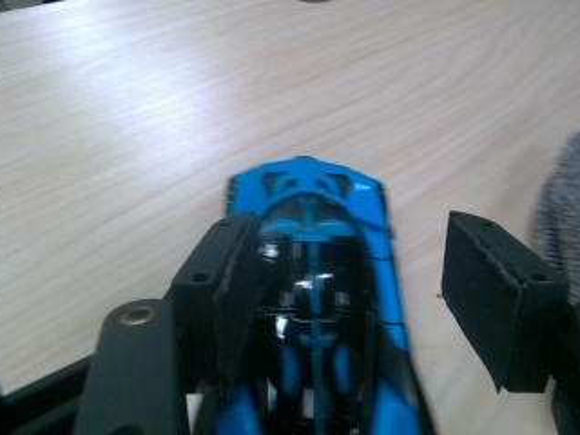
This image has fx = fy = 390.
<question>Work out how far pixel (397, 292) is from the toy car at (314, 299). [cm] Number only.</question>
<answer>3.2</answer>
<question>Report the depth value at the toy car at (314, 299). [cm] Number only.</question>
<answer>11.8</answer>
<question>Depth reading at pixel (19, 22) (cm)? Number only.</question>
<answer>28.9</answer>
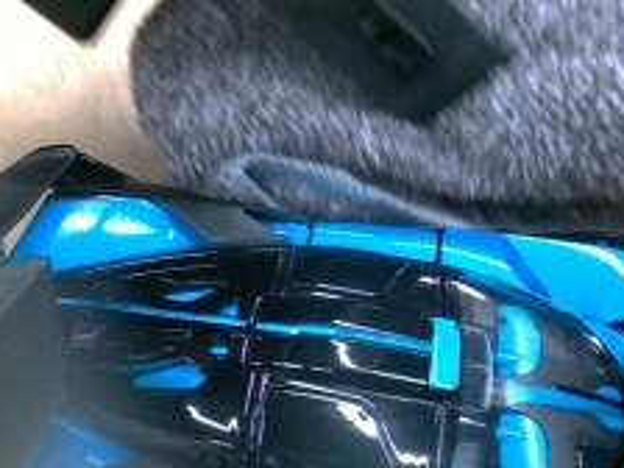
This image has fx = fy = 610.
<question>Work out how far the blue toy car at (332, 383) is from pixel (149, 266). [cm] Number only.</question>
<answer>4.0</answer>
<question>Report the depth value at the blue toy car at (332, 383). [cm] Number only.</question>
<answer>8.7</answer>
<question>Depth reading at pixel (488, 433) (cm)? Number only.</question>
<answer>8.8</answer>
